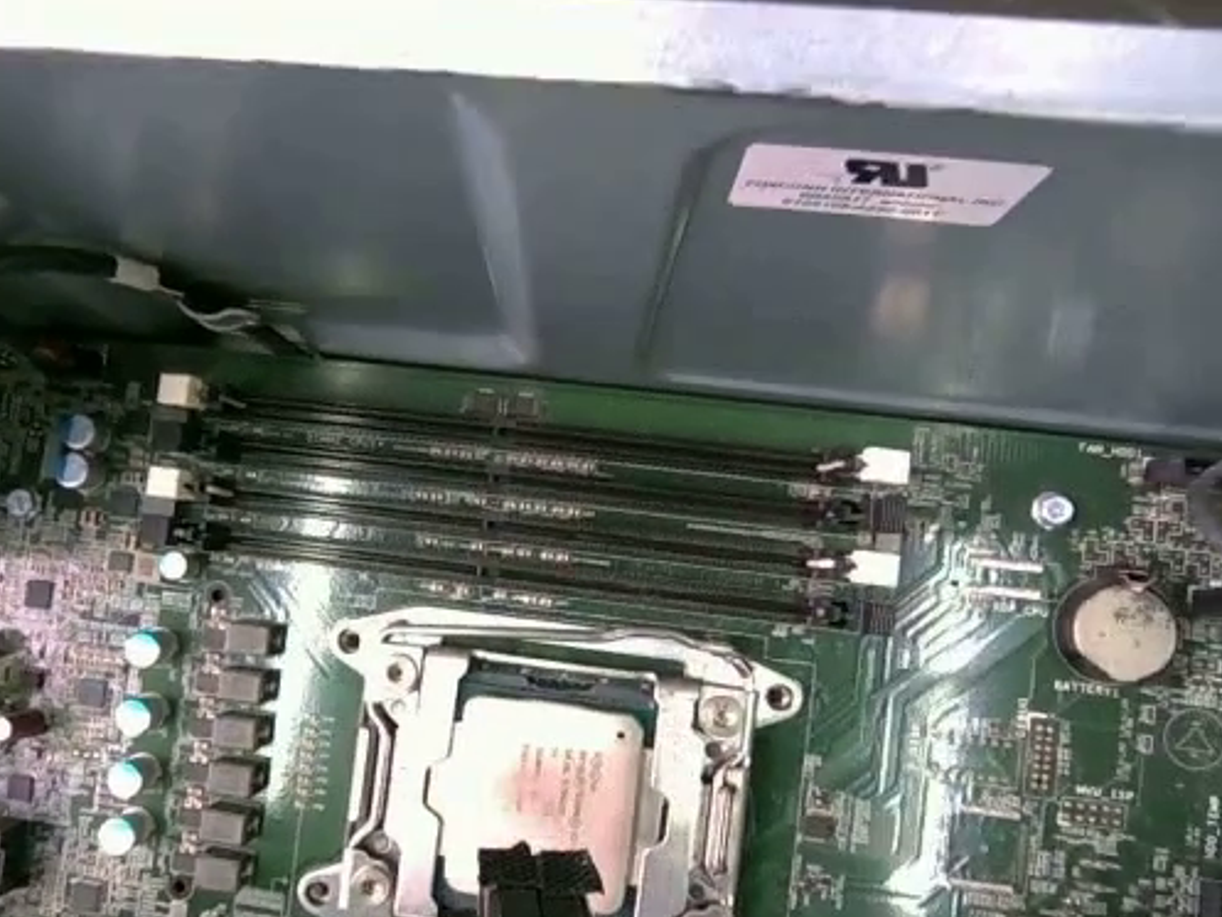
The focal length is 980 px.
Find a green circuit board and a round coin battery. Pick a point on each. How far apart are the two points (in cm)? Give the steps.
Green circuit board: pixel (969, 726), depth ≈ 20.4 cm
Round coin battery: pixel (1115, 625), depth ≈ 19.7 cm
Gap across the image ≈ 3.4 cm
Depth gap = 20.4 - 19.7 = 0.7 cm
Total distance = √(gap across the image² + depth gap²) = √(3.4² + 0.7²) = 3.5 cm
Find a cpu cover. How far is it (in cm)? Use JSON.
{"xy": [699, 726], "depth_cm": 20.4}
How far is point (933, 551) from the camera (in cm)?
20.8
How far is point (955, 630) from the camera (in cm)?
20.6
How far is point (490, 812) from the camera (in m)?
0.21
